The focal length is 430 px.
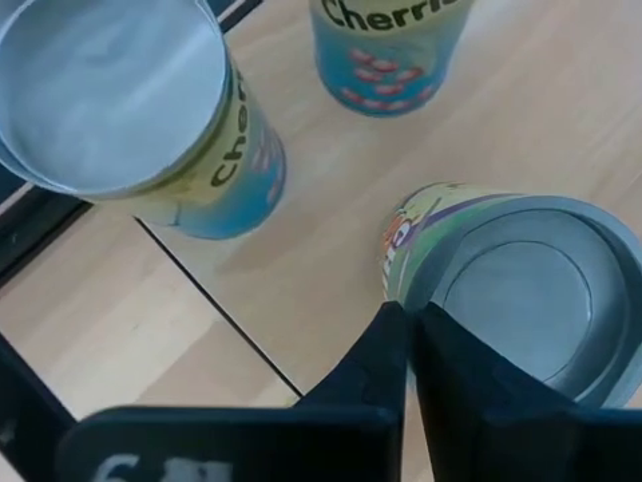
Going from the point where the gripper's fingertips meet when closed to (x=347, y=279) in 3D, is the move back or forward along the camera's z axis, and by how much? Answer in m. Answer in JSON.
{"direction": "forward", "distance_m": 0.100}

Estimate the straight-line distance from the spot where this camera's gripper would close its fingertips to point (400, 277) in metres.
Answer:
0.01

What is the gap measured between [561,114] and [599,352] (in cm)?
15.0

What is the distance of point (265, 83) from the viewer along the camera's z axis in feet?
0.73

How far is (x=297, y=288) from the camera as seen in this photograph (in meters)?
0.21

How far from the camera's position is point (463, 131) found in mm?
213

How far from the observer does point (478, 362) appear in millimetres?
70

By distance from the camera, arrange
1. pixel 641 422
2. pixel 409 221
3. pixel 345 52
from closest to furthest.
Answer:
pixel 641 422 < pixel 409 221 < pixel 345 52

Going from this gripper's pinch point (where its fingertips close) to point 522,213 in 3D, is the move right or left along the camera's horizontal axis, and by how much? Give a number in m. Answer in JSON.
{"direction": "right", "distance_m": 0.030}

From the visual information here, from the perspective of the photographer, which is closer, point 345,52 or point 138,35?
point 138,35

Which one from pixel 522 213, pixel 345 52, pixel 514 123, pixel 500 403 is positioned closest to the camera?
pixel 500 403

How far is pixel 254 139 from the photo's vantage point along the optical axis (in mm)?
155

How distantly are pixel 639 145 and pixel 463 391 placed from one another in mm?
216

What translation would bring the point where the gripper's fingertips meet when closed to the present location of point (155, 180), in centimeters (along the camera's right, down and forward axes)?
(-6.5, -3.6, 1.2)

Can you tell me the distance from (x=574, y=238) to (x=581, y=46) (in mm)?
166

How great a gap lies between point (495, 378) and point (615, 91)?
0.22 metres

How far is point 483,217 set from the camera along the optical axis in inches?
3.94

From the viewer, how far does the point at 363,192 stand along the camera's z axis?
0.698 feet

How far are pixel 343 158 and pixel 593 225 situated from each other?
0.436 feet

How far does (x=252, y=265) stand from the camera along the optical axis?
0.21 metres

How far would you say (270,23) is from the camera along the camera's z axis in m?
0.23

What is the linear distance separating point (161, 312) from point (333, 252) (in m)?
0.11

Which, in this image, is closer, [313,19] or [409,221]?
[409,221]

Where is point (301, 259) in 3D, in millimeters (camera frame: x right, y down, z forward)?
(-9, 9, 211)

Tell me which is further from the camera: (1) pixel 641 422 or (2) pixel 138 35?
(2) pixel 138 35

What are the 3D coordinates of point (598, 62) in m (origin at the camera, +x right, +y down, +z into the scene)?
(0.146, -0.094, 0.213)

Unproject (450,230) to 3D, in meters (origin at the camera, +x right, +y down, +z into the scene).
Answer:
(0.032, -0.002, 0.104)
